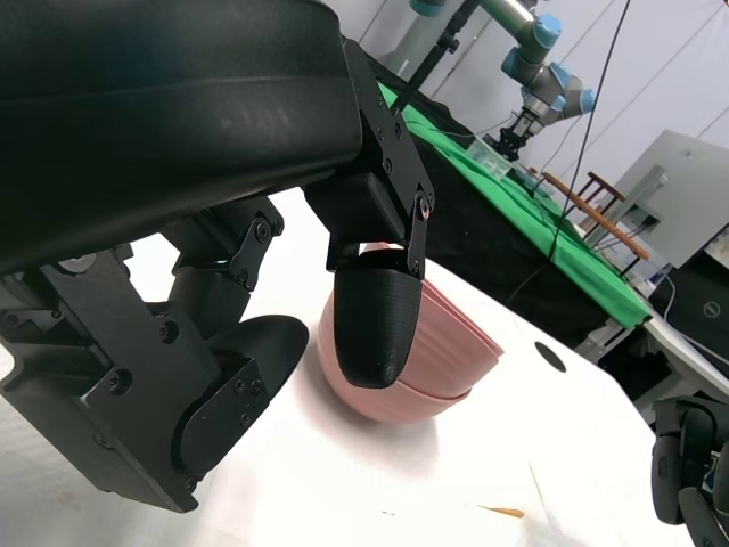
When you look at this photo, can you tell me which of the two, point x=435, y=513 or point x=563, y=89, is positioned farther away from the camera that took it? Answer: Point x=563, y=89
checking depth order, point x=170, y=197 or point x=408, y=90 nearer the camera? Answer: Point x=170, y=197
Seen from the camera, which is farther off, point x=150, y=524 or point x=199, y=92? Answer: Point x=150, y=524
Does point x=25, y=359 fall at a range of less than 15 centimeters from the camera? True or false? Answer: True
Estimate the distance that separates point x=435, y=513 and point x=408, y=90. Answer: About 83.4 centimeters
